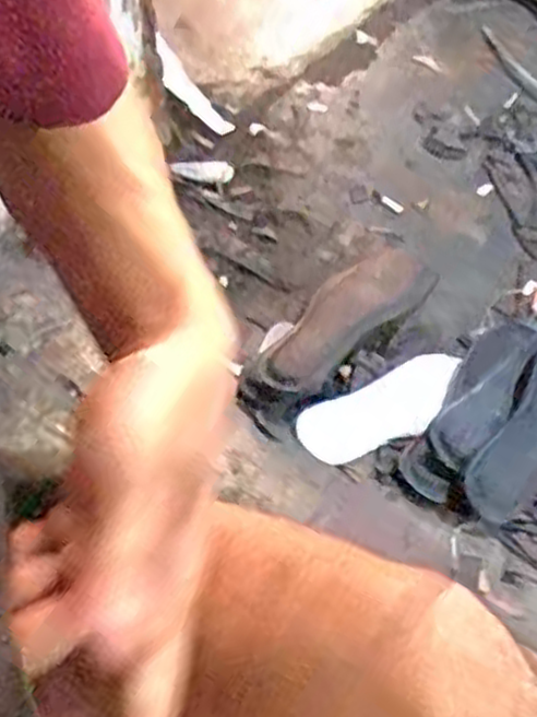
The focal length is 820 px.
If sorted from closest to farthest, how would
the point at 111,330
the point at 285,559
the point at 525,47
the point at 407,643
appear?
the point at 407,643 < the point at 285,559 < the point at 111,330 < the point at 525,47

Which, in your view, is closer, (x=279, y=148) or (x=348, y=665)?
(x=348, y=665)

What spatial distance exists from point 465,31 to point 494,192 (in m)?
0.33

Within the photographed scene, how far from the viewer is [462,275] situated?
0.93 meters

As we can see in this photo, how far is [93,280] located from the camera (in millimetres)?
329

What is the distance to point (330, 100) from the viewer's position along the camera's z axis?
1.12 m

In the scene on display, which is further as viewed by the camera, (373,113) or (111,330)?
(373,113)

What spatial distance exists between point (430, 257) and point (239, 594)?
736 millimetres

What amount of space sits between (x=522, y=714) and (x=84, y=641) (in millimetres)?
139

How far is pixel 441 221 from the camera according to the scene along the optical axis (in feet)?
3.23

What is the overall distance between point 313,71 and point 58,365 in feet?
2.04

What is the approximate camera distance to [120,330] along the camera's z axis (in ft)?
1.06

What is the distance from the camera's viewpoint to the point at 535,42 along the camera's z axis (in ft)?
3.97

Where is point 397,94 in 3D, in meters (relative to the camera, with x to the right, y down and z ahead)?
(0.180, -0.364, 1.134)

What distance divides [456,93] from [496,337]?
0.43 meters

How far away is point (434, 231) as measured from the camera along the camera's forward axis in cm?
97.3

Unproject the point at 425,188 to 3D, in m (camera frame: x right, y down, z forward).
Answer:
(0.195, -0.211, 1.010)

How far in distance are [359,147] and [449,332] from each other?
30.6 centimetres

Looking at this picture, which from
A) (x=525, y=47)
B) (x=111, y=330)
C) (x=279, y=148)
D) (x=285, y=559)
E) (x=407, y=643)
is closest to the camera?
(x=407, y=643)

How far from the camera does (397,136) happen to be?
1060 millimetres

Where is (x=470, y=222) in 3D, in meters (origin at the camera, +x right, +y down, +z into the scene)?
(0.246, -0.165, 0.980)

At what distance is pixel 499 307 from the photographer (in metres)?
0.90

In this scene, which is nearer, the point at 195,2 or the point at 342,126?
the point at 342,126
